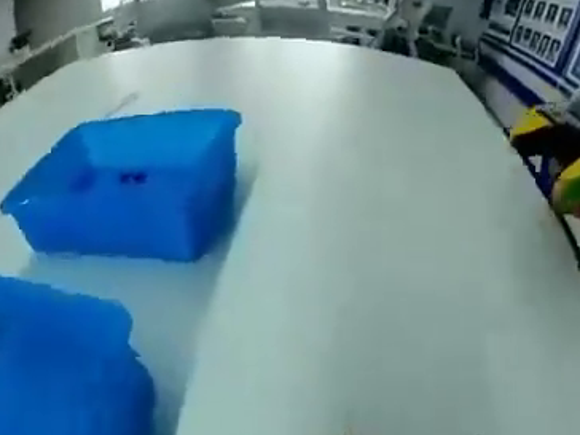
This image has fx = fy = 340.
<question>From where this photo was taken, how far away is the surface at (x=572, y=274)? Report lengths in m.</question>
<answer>0.221 m</answer>
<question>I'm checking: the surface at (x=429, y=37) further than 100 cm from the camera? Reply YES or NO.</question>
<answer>YES</answer>
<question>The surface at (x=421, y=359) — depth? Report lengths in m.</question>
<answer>0.160 m</answer>
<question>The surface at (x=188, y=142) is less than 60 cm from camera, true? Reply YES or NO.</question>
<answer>YES</answer>
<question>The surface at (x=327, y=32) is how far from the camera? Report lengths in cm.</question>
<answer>165.3 cm</answer>
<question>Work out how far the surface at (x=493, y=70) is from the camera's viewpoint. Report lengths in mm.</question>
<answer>2661 mm</answer>
